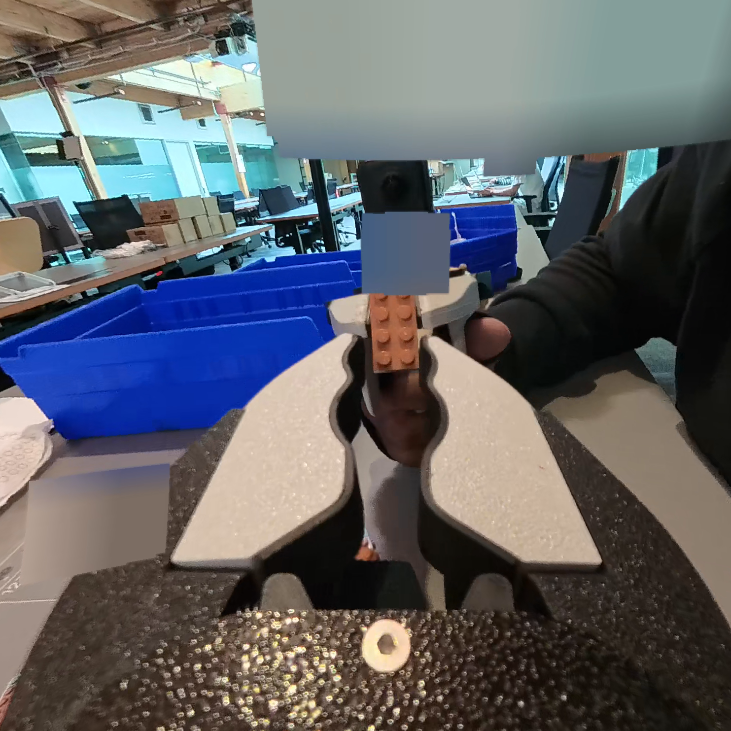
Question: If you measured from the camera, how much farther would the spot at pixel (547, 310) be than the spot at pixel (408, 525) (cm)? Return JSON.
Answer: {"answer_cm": 10.7}

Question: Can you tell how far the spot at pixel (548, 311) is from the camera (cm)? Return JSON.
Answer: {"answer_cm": 34.8}

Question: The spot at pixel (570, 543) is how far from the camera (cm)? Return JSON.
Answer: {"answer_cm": 6.2}

